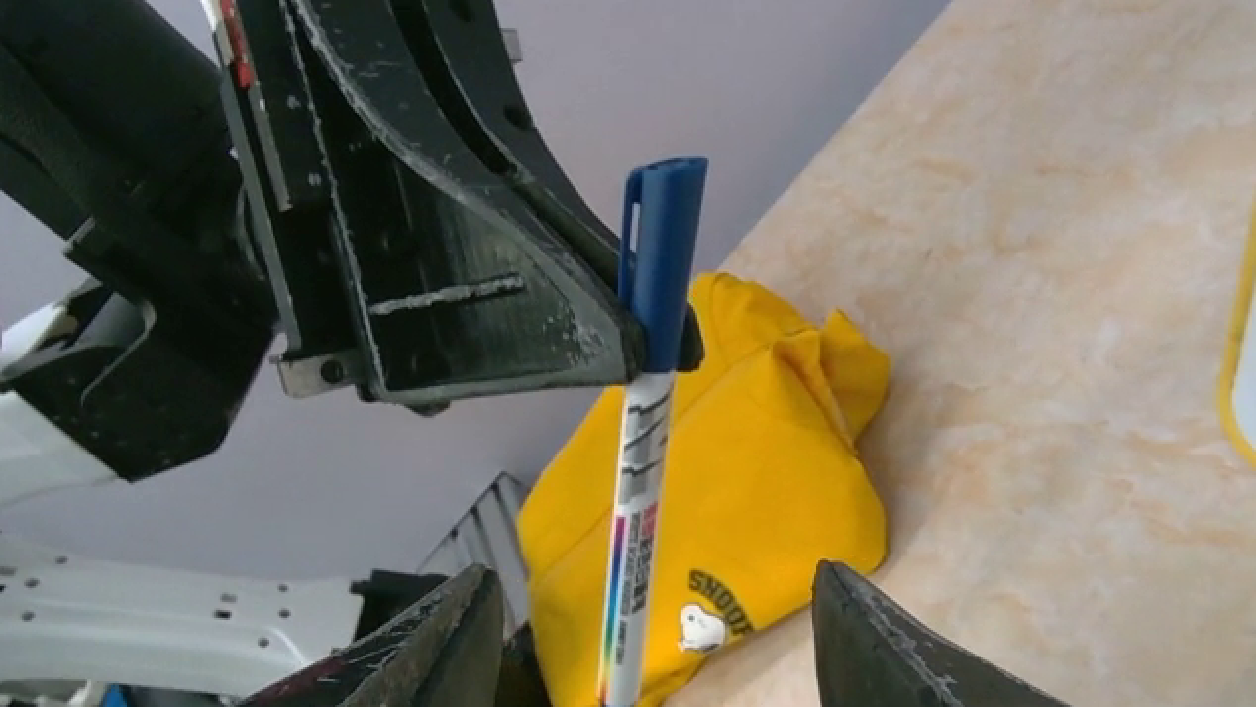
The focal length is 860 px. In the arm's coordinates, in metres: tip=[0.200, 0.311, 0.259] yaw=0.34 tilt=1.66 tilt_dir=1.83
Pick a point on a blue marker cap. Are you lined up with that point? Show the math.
Blue marker cap: at (666, 183)
Going straight down, the gripper lands: below the image
Gap right in the image ≈ 0.032 m
Gap up in the image ≈ 0.051 m
Image right, in the arm's axes = (cos(yaw), sin(yaw)) = (cos(0.34), sin(0.34)) = (0.943, 0.333)
Image up, in the arm's axes = (-sin(yaw), cos(yaw)) = (-0.333, 0.943)
Move = gap right × image right + gap up × image up = 0.032 × (0.943, 0.333) + 0.051 × (-0.333, 0.943) = (0.013, 0.059) m
New position = tip + move = (0.200, 0.311) + (0.013, 0.059) = (0.213, 0.370) m
Distance to move = √(0.013² + 0.059²) = 0.060 m
Lined up (within 0.02 m)? 0.060 ≥ 0.02, so no
